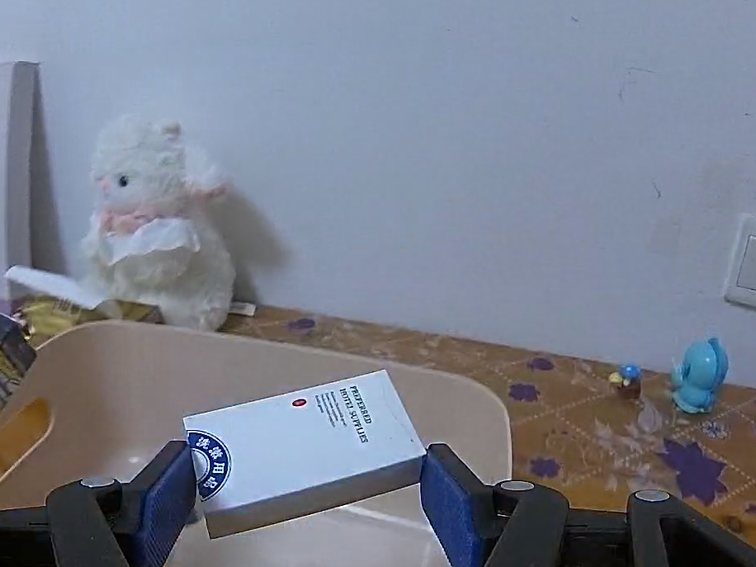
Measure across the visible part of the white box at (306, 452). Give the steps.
Actual span ~ 3.1 cm
Edges: (292, 392), (321, 511)
Span in pixels = sqrt((321 - 292)**2 + (511 - 392)**2) = 122 px
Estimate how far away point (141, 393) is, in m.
0.438
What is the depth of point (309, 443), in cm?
14.5
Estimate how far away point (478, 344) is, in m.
0.622
